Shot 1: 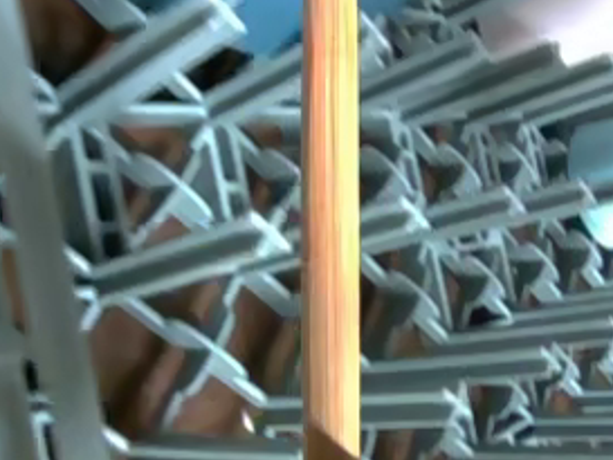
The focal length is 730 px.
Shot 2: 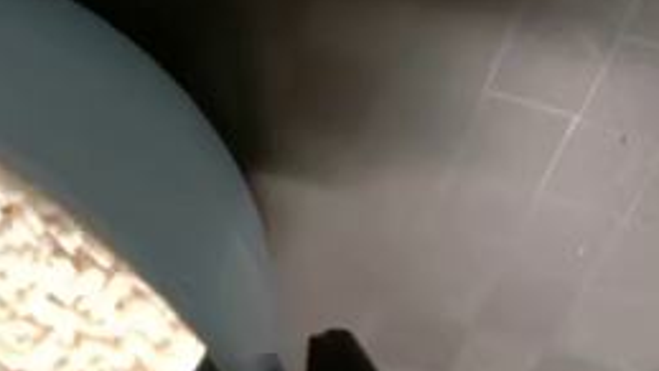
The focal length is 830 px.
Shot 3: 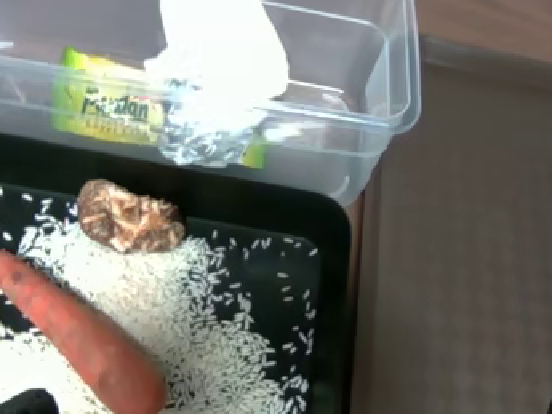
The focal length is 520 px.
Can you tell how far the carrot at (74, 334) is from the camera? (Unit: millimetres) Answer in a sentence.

The scene depth at the carrot at (74, 334) is 262 millimeters.

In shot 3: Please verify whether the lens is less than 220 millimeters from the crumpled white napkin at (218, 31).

nope

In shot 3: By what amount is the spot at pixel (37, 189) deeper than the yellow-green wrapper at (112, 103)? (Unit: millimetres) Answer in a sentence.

Along the viewing axis, the spot at pixel (37, 189) lies beyond the yellow-green wrapper at (112, 103) by 61 millimeters.

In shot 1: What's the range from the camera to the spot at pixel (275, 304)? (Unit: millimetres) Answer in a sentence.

Along the camera's viewing axis, the spot at pixel (275, 304) is 270 millimeters out.

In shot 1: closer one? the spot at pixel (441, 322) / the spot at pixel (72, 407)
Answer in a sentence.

Of the spot at pixel (72, 407) and the spot at pixel (441, 322), the one nearer the lens is the spot at pixel (72, 407).

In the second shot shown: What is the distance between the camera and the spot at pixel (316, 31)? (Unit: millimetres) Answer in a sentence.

The spot at pixel (316, 31) has a depth from the camera of 104 millimeters.

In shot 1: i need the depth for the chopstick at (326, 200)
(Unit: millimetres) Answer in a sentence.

The camera is separated from the chopstick at (326, 200) by 97 millimeters.

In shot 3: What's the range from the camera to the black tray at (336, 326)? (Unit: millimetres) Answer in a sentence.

Looking through the camera, the black tray at (336, 326) is about 278 millimeters away.

